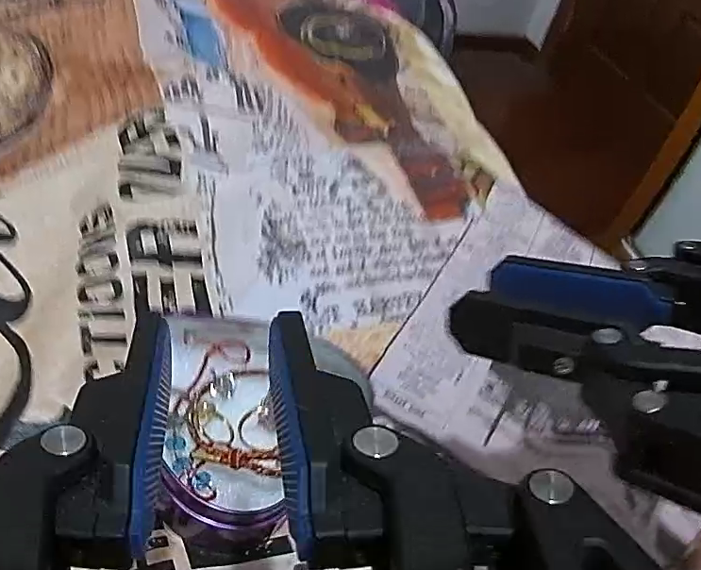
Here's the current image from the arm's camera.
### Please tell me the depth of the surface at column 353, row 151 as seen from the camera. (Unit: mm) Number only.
425

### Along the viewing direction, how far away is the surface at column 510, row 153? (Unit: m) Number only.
1.702

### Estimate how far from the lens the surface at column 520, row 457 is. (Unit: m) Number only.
0.277

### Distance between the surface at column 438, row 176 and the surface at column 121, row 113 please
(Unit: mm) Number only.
251

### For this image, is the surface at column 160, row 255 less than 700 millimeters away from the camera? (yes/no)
Yes.

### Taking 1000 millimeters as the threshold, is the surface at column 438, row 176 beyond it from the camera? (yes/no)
No.

